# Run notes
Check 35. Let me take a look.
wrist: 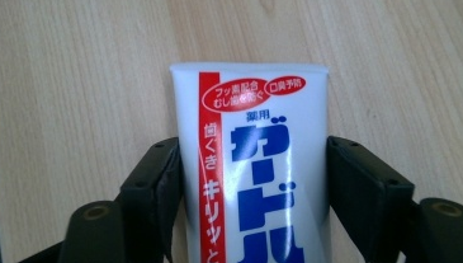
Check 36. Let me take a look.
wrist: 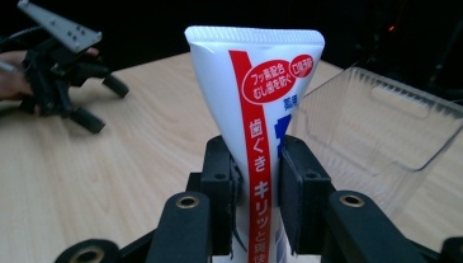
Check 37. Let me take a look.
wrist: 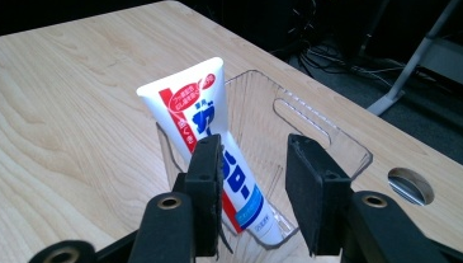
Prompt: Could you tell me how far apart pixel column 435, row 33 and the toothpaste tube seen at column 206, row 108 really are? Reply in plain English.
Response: The toothpaste tube seen at column 206, row 108 lies at a distance from pixel column 435, row 33 of about 53.4 inches.

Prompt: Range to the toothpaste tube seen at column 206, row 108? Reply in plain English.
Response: Seen from the camera, the toothpaste tube seen at column 206, row 108 lies at a depth of 6.9 inches.

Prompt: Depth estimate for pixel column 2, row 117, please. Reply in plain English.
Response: From the viewpoint of this photo, pixel column 2, row 117 is 11.9 inches away.

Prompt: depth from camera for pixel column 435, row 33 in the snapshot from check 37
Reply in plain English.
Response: Pixel column 435, row 33 in the snapshot from check 37 sits 45.0 inches from the camera.

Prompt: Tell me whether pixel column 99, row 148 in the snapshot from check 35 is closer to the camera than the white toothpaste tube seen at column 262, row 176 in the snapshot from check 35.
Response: No

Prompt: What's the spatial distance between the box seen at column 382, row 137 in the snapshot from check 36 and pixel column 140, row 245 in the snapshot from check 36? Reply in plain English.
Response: Between the box seen at column 382, row 137 in the snapshot from check 36 and pixel column 140, row 245 in the snapshot from check 36, the distance is 10.9 inches.

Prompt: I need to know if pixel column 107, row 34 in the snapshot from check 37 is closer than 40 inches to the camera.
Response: Yes

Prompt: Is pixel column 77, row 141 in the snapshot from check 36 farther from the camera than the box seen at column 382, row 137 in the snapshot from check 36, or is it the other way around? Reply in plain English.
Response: Out of pixel column 77, row 141 in the snapshot from check 36 and the box seen at column 382, row 137 in the snapshot from check 36, the one further from the camera is pixel column 77, row 141 in the snapshot from check 36.

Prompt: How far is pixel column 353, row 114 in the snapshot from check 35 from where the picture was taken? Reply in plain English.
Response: The z-distance from the camera to pixel column 353, row 114 in the snapshot from check 35 is 4.4 inches.

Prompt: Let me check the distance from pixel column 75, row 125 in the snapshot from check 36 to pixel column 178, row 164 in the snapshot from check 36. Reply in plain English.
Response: The distance separating pixel column 75, row 125 in the snapshot from check 36 and pixel column 178, row 164 in the snapshot from check 36 is roughly 7.0 inches.

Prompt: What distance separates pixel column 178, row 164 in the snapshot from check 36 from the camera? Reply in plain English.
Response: Measured from the camera, pixel column 178, row 164 in the snapshot from check 36 is 13.0 inches away.

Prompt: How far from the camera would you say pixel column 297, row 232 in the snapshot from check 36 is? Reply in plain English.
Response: The camera is separated from pixel column 297, row 232 in the snapshot from check 36 by 3.0 inches.

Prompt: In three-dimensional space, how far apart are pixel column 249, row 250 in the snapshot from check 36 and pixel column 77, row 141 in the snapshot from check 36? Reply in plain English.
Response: Straight-line distance, pixel column 249, row 250 in the snapshot from check 36 to pixel column 77, row 141 in the snapshot from check 36: 13.6 inches.

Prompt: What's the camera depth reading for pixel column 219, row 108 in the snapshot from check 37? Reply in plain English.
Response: The camera sees pixel column 219, row 108 in the snapshot from check 37 at a depth of 7.2 inches.

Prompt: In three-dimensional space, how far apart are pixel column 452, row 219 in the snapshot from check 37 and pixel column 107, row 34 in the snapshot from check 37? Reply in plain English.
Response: Straight-line distance, pixel column 452, row 219 in the snapshot from check 37 to pixel column 107, row 34 in the snapshot from check 37: 20.3 inches.

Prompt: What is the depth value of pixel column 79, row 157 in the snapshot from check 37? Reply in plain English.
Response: The range from the camera to pixel column 79, row 157 in the snapshot from check 37 is 10.8 inches.

